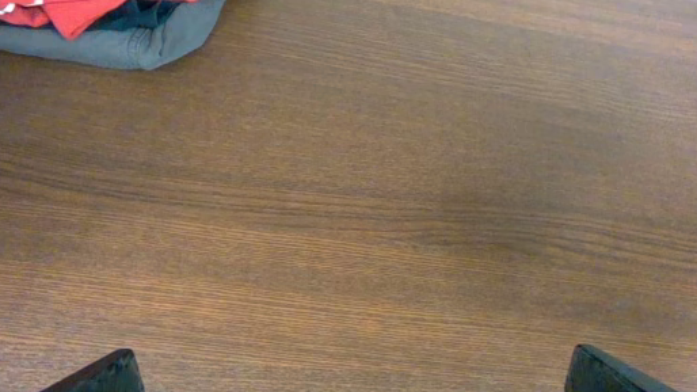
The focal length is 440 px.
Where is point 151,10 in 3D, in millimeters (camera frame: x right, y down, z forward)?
(-159, -150, 363)

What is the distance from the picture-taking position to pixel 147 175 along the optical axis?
1.121 feet

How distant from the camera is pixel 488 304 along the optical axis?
33.1 centimetres

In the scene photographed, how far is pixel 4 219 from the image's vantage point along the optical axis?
310 millimetres

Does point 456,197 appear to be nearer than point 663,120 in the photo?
Yes

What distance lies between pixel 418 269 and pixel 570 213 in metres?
0.154

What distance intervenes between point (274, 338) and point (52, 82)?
0.281 metres

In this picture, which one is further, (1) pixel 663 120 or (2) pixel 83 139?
(1) pixel 663 120

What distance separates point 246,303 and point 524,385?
0.677 feet

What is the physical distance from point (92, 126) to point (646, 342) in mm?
470

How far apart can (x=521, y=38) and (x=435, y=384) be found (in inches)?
14.84

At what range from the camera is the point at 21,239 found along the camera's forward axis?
305mm

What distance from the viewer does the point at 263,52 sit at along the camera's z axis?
41.8cm

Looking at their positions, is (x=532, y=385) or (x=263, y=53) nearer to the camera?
(x=532, y=385)

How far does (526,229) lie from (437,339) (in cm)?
12.7

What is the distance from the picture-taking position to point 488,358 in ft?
1.020

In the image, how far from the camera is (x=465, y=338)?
316 mm

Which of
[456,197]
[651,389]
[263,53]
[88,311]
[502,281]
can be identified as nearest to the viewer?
[651,389]

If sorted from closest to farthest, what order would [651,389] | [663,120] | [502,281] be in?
[651,389] → [502,281] → [663,120]

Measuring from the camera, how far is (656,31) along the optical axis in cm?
52.7

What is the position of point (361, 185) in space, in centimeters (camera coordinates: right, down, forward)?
(1.1, -0.9, 36.5)

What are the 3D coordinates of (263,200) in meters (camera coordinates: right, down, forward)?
(-0.066, 0.003, 0.346)

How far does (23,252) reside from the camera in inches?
11.86
